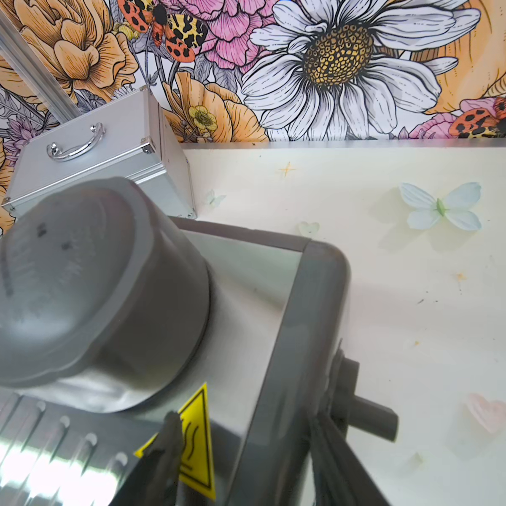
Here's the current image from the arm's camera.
Question: Sideways and up-down adjustment to point the claw at the yellow sticker at (195, 438)? Reply in plain English.
Answer: Translate 1.8 centimetres to the left and 0.4 centimetres down.

Question: Need depth of the yellow sticker at (195, 438) from the camera. Reply in plain English.
Answer: I'd say 9.6 centimetres.

